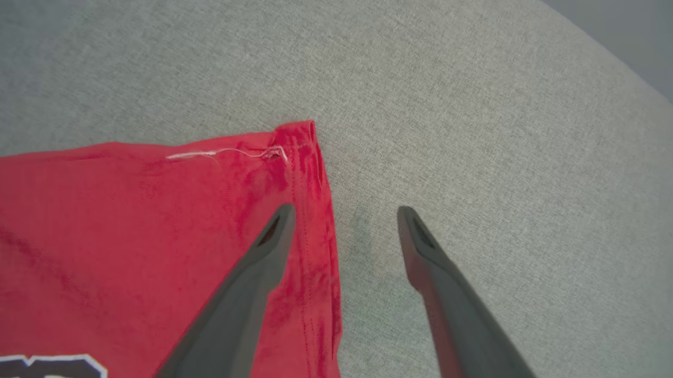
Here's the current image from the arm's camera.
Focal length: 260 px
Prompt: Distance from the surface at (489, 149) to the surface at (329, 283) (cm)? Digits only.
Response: 14.1

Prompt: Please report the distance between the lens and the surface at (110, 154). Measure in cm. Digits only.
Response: 14.9

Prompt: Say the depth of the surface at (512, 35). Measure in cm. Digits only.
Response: 19.0

